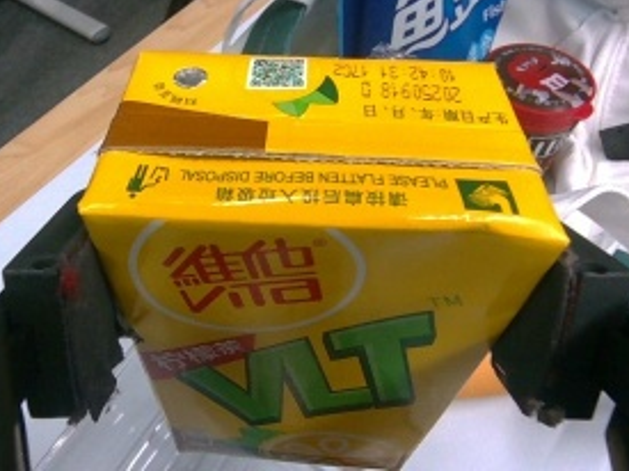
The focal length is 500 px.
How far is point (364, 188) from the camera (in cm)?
7.3
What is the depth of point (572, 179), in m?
0.306
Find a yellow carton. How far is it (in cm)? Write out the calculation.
Position in the image: (312, 266)
Opposite edges: (100, 254), (550, 270)
Apparent span = sqrt((550 - 100)^2 + (270 - 254)^2) = 450 px
Actual span: about 6.8 cm
Distance from the camera = focal length * actual span / apparent span = 500 * 6.8 / 450 = 7.6 cm
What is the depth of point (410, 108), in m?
0.085
